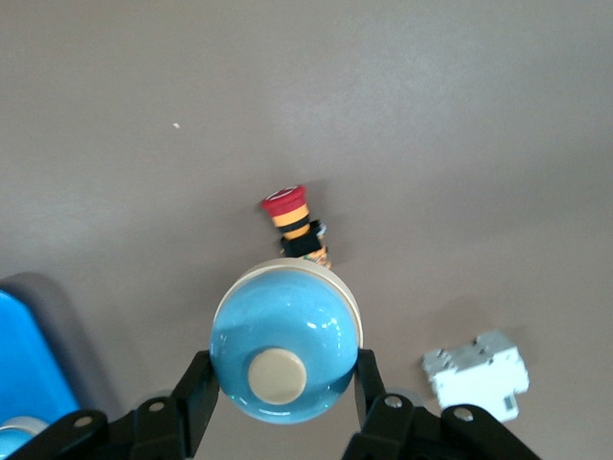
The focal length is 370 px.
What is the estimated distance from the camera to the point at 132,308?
348mm

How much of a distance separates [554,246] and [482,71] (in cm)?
16.8

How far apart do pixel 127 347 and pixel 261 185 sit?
0.675ft

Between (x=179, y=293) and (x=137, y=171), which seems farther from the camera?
(x=179, y=293)

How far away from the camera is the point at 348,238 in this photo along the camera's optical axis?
0.332 m

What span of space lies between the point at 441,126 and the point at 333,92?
94mm

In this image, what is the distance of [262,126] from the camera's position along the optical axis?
0.312 meters

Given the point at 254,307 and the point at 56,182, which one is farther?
the point at 56,182

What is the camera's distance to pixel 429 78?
30.2cm

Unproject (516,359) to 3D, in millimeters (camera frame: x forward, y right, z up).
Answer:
(316, 179, -110)

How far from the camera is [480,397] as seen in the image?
32.3cm

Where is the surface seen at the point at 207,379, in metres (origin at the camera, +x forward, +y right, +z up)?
(0.141, -0.039, -0.056)

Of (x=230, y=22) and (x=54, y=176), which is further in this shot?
(x=54, y=176)

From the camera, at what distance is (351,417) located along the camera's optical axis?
370 millimetres

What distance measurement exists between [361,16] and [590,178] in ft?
0.785

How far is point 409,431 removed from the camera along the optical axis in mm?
101

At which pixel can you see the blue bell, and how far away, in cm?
(285,354), 12.3 cm

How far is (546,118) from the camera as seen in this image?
0.308 meters
